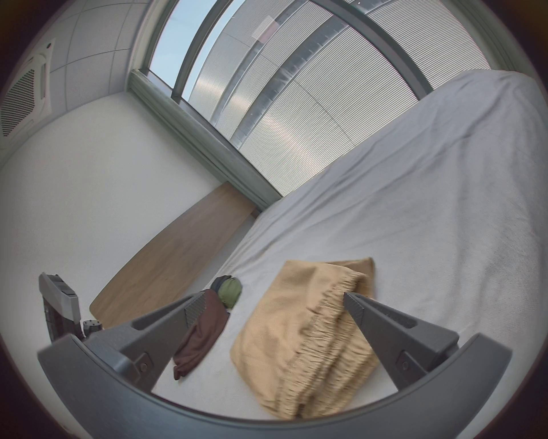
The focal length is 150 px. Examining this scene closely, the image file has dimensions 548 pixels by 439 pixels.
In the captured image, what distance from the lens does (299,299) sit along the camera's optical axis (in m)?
0.206

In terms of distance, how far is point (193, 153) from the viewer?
1325 mm

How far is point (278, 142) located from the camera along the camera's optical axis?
1.113 m

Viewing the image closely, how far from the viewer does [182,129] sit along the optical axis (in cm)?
116.8

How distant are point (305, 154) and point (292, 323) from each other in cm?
113.8

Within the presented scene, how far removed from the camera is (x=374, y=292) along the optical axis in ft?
0.524

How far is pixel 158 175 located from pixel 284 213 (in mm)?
1140

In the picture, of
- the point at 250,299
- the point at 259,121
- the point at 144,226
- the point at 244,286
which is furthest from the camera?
the point at 259,121

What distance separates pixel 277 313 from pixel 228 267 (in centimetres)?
66.6

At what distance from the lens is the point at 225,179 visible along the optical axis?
1.389 m

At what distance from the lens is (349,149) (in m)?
0.928

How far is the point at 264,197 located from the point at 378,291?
4.112 ft

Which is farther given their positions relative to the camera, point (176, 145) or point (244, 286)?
point (176, 145)

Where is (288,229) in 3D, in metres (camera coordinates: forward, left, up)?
(0.576, -0.058, -0.036)

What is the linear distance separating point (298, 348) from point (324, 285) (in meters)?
0.082

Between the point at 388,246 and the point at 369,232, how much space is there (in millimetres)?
57

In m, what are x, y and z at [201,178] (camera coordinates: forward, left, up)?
(1.320, 0.704, 0.403)

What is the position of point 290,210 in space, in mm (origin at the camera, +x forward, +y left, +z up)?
(760, -88, 48)

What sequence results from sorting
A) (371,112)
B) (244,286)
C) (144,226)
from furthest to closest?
(144,226) → (371,112) → (244,286)

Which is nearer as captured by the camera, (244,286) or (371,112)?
(244,286)

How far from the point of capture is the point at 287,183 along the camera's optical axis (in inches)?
51.15

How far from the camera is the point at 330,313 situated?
0.451ft

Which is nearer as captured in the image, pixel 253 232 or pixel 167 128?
pixel 253 232
